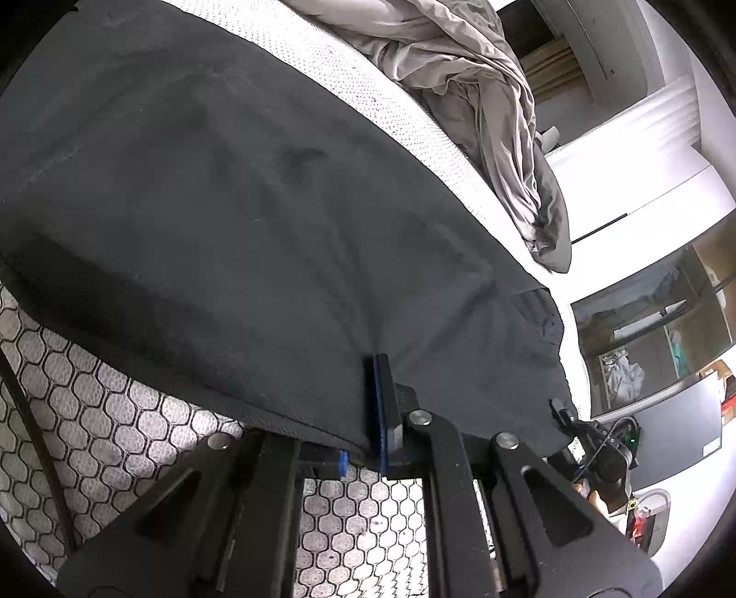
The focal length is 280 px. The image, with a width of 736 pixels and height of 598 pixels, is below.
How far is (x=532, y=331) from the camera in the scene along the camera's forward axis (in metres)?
0.296

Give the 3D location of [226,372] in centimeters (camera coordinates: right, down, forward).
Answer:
(-4.2, 2.6, 7.9)

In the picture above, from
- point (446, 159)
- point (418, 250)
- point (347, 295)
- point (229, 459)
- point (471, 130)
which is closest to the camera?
point (229, 459)

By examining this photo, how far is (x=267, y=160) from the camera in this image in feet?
0.425

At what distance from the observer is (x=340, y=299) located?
0.131 m

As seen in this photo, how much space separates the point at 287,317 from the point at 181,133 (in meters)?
0.103

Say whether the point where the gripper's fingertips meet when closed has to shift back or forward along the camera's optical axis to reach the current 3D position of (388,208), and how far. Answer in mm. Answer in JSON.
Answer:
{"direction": "forward", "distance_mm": 55}

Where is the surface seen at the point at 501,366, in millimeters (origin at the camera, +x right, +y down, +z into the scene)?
(123, 64, 215)

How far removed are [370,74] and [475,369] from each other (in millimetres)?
506

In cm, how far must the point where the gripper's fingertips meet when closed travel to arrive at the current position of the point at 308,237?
6.6

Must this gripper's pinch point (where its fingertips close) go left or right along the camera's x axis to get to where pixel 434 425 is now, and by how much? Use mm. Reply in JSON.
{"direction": "right", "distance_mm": 24}

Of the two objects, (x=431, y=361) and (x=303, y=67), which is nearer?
(x=431, y=361)

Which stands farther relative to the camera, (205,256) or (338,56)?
(338,56)

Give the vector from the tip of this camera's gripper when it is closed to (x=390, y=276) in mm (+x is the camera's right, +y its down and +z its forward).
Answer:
(18, -44, 32)

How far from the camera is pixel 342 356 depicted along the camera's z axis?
11.5 cm

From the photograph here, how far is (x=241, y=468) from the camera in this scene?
0.063 meters

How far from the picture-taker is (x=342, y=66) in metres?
0.321

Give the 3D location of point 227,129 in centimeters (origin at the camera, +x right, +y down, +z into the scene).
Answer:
(-6.9, -8.5, 11.7)

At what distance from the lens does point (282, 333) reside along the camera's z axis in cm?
10.2

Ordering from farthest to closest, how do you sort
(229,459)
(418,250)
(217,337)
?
(418,250), (217,337), (229,459)

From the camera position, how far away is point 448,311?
0.620 feet

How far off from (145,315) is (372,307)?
0.105 metres

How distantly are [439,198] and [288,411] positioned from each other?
0.722ft

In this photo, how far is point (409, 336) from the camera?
15.4 centimetres

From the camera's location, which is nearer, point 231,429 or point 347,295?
point 231,429

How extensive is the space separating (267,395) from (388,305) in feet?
0.283

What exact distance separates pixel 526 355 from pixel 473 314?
11.1cm
